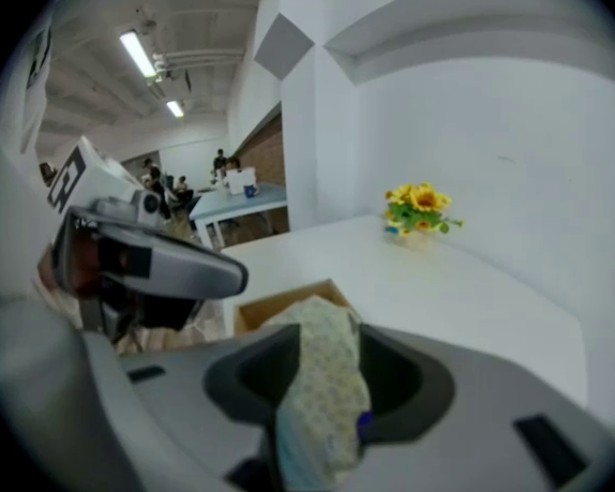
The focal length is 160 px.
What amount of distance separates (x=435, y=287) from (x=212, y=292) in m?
0.356

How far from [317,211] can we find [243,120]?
86.29 inches

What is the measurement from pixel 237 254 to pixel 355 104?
722 millimetres

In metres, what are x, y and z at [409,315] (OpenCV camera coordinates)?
(0.161, 0.112, 0.215)

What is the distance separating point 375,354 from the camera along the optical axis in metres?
0.080

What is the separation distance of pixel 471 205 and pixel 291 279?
1.648 feet

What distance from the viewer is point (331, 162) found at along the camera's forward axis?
61.2cm

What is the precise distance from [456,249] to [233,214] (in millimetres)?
1096

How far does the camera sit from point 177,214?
401.8 centimetres

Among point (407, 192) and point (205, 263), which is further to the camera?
point (407, 192)

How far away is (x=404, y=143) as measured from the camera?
42.3cm

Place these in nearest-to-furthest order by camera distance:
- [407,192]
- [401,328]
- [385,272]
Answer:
[401,328] < [385,272] < [407,192]

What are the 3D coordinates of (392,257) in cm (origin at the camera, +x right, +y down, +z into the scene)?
(20.5, 2.9, 35.7)

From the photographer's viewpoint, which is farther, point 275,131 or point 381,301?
point 275,131

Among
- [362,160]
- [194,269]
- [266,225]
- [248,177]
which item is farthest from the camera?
[266,225]

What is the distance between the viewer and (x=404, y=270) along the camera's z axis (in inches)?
12.31

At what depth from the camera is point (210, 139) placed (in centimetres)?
441.0

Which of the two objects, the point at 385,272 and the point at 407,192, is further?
the point at 407,192

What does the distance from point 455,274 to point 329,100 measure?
0.712 m

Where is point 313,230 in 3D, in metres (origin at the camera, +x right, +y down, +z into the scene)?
(0.019, -0.049, 0.519)

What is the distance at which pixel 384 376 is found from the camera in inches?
2.76

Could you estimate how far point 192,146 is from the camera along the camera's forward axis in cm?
424.2

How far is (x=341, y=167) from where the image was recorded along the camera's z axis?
2.095 feet
